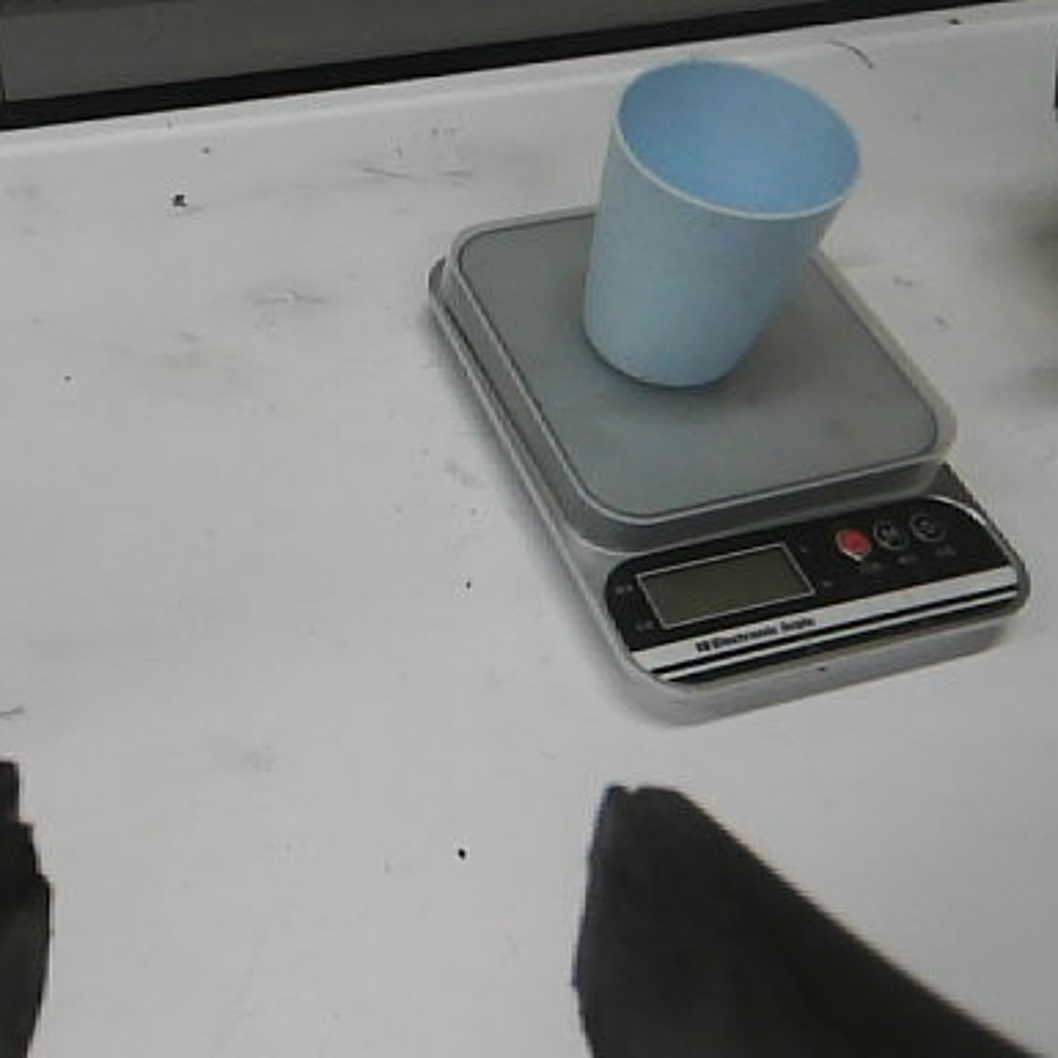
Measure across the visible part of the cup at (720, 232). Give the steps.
Actual span ≈ 6.7 cm
Endpoints: (602, 174), (799, 272)
Apparent span = √((799 − 602)² + (272 − 174)²) = 220 px
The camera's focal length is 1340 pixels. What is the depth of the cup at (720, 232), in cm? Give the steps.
Distance from the camera = focal length × actual span ÷ apparent span = 1340 × 6.7 ÷ 220 = 40.8 cm
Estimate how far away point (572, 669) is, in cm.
42.9
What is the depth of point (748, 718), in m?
0.423
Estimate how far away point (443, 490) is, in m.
0.470
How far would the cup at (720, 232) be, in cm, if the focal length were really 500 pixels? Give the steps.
Distance from the camera = focal length × actual span ÷ apparent span = 500 × 6.7 ÷ 220 = 15.2 cm
